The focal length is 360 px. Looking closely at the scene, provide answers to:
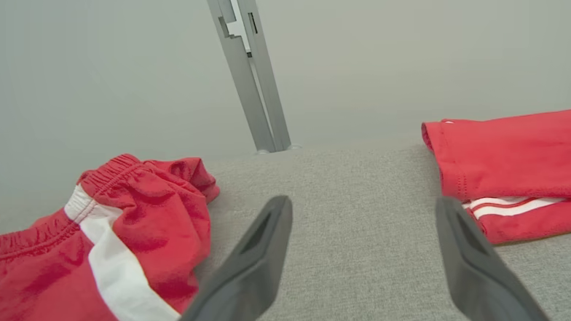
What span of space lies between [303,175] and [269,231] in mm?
288

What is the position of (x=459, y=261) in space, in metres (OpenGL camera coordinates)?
(0.041, -0.024, -0.079)

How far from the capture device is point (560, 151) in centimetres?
27.2

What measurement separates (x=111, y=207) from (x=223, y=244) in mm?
84

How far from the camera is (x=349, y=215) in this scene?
0.30 m

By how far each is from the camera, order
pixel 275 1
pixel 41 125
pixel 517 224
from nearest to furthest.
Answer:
pixel 517 224
pixel 275 1
pixel 41 125

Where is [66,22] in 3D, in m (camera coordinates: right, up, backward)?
(-0.380, 0.242, -0.711)

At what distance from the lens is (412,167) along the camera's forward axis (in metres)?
0.34

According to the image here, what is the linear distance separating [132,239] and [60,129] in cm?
67.3

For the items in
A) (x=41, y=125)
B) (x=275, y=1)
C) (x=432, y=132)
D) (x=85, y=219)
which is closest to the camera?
(x=85, y=219)

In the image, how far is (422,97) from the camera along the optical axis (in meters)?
0.69

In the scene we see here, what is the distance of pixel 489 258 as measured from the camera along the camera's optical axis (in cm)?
7.6

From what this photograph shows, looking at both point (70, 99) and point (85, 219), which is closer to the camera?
point (85, 219)

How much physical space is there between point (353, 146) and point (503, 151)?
0.587 ft

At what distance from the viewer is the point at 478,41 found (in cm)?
62.3

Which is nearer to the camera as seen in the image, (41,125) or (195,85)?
(195,85)

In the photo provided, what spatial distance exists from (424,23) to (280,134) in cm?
35.0

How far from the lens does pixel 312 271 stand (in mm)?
252

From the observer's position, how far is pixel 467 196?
9.99 inches

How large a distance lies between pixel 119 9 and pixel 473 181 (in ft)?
2.18

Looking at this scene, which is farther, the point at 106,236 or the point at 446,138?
the point at 446,138

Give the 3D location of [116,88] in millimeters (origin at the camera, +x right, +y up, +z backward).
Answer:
(-316, 136, -758)

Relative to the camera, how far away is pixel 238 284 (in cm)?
7.9
